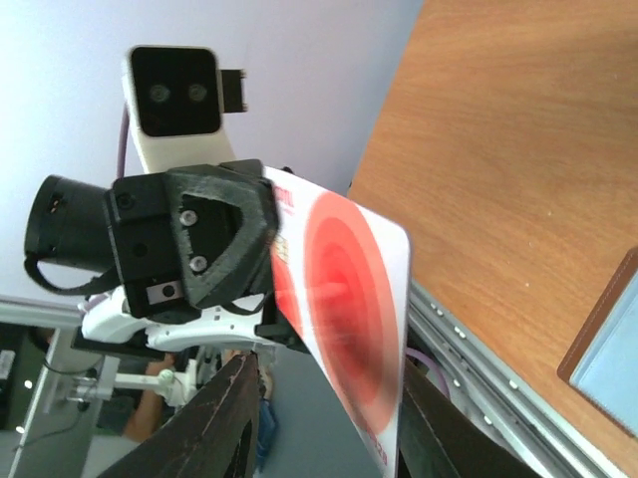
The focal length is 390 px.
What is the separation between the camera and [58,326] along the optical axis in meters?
0.672

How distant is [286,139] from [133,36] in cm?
27.3

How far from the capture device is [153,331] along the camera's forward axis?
0.504 m

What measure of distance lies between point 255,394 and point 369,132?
26.08 inches

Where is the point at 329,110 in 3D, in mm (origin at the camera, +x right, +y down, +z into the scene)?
(23, -219, 679)

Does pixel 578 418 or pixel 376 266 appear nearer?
pixel 376 266

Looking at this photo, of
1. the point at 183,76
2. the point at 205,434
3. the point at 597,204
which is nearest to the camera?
the point at 205,434

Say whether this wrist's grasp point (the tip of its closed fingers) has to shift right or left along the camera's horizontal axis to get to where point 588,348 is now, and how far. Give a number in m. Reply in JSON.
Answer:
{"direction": "right", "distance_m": 0.182}

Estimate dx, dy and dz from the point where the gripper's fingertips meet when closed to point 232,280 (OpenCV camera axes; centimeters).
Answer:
(-3.4, -1.6, 6.3)

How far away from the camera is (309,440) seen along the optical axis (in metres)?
0.585

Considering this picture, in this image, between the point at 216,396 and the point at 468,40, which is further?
the point at 468,40

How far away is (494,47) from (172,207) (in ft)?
1.312

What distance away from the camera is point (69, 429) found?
30.84 inches

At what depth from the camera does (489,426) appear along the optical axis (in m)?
0.320

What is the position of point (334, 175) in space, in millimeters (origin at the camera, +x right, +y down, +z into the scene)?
(34, -112, 729)

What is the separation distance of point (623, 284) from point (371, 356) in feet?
0.817

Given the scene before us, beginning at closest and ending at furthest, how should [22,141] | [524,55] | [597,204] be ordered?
[597,204] → [524,55] → [22,141]

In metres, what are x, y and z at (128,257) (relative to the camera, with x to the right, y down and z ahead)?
(-0.089, 0.010, 0.184)

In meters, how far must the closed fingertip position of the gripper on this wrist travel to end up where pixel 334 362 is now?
0.015

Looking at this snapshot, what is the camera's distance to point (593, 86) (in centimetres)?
30.6

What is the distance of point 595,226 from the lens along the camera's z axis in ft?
0.920

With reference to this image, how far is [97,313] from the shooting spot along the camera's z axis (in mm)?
442

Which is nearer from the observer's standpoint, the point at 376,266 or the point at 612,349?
the point at 376,266

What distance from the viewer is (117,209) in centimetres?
17.5

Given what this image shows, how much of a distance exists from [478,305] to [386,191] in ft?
0.775

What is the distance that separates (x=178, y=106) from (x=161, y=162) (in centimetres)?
2.9

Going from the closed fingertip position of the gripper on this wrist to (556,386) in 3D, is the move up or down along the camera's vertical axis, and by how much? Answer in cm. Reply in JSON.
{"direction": "down", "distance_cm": 7.5}
